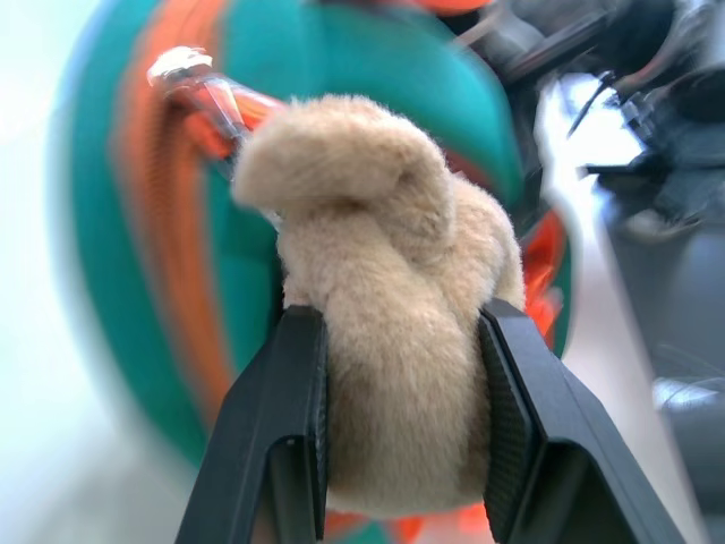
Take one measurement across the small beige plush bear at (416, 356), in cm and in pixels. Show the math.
Real size ≈ 7.6 cm
Opposite edges: (338, 96), (462, 506)
Size in the image = √((462 - 338)² + (506 - 96)²) = 428 px
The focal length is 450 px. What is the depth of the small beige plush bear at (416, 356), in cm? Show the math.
Distance = focal length · real size / size in the image = 450 · 7.6 / 428 = 8.0 cm
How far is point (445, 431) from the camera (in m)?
0.072
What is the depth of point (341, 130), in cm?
6.9
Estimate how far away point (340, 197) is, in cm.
8.0
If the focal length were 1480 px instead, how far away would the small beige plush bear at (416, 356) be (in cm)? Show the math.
Distance = focal length · real size / size in the image = 1480 · 7.6 / 428 = 26.3 cm
